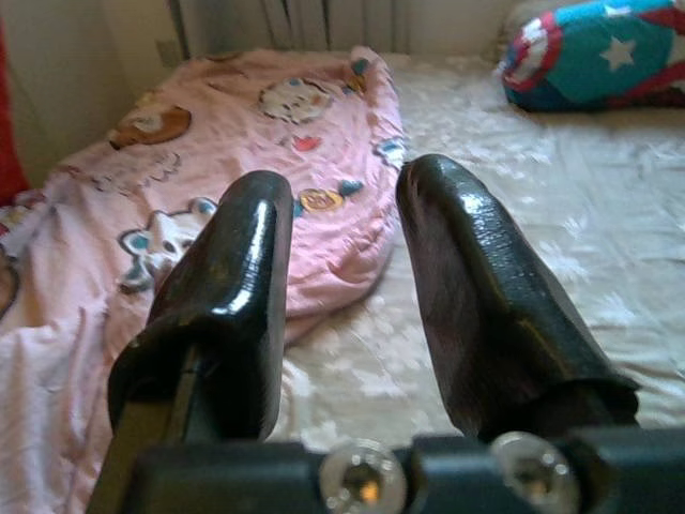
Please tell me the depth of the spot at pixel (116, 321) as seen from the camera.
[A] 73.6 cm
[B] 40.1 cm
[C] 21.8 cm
B
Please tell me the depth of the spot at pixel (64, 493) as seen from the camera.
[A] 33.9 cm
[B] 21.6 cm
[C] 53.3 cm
A
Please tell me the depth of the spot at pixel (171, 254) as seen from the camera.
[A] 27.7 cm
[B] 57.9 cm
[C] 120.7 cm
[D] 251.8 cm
B
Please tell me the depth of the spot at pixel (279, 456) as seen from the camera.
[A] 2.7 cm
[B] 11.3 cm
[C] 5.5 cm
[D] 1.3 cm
C
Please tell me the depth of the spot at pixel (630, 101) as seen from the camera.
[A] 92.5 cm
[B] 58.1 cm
A
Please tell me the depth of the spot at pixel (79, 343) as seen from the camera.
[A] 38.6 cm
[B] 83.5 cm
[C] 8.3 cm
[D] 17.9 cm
A
